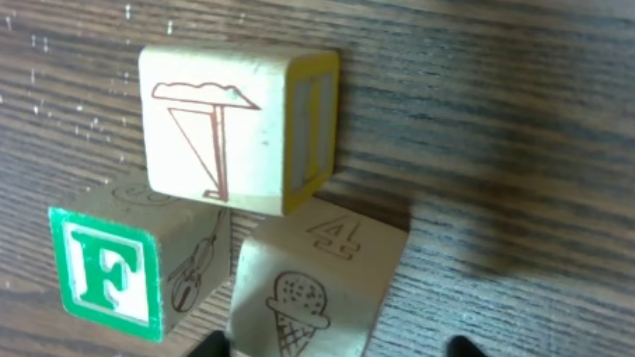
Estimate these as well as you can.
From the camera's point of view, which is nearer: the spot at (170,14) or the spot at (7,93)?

the spot at (170,14)

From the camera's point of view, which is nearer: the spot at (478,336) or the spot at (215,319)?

the spot at (478,336)

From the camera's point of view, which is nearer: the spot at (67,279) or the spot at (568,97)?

the spot at (568,97)

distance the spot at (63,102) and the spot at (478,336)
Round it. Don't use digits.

five inches

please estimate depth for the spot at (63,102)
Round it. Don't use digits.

five inches

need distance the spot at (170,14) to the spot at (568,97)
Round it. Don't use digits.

four inches

